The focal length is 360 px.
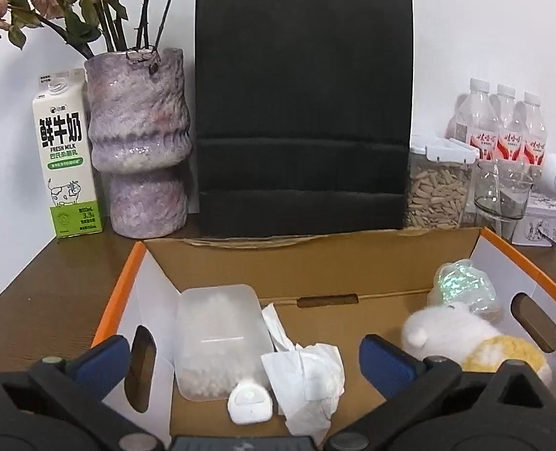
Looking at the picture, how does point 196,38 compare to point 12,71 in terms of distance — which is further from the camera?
point 12,71

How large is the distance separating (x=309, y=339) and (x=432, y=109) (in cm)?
42.2

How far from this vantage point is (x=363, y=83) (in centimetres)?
38.7

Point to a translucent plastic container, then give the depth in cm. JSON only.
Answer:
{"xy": [217, 341], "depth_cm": 22.0}

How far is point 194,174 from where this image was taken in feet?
1.554

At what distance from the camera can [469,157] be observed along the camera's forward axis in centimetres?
42.4

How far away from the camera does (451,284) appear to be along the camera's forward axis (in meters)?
0.265

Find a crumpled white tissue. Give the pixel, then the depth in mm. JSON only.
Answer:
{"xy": [309, 382], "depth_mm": 207}

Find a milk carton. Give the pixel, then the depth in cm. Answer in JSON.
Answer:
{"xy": [65, 158], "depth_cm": 41.5}

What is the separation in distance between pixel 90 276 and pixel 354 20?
1.379 feet

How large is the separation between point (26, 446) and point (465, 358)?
0.227 m

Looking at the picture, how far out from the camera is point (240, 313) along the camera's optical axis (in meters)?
0.247

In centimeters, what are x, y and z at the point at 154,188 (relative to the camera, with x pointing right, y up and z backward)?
(-15.4, 4.8, -43.3)

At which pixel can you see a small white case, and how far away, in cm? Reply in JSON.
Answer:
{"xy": [249, 404], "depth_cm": 20.2}

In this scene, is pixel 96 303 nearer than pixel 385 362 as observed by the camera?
No

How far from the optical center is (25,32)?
16.49 inches

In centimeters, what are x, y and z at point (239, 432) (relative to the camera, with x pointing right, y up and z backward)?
(-2.2, -12.9, -19.7)

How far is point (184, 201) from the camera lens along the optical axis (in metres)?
0.482

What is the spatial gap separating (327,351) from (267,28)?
0.338m

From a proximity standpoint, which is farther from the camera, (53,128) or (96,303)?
(53,128)

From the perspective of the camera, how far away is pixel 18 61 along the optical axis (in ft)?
1.434

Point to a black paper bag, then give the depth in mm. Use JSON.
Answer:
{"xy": [304, 110], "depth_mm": 403}

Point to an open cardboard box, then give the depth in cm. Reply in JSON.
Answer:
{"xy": [117, 298], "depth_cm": 20.8}
